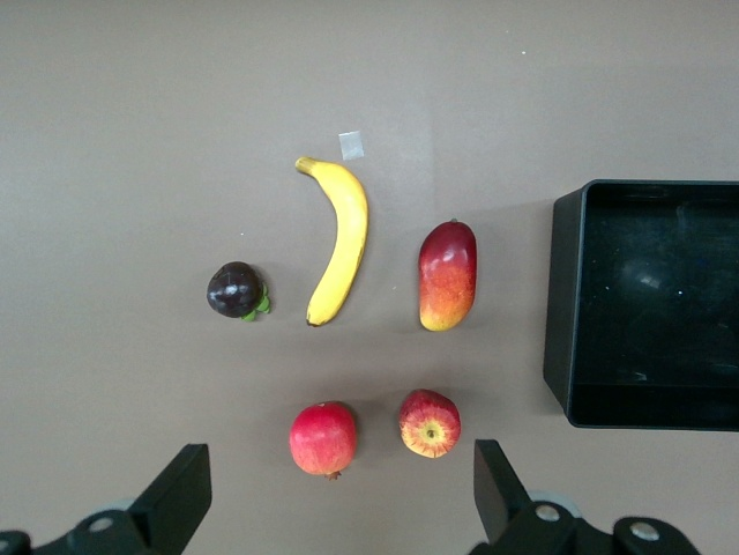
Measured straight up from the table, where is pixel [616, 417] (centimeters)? 8.7 cm
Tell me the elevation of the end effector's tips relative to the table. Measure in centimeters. 36.8 cm
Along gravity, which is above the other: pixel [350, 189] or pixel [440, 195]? pixel [350, 189]
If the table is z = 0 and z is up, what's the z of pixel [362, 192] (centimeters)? 2.1 cm
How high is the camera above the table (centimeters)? 52.3 cm
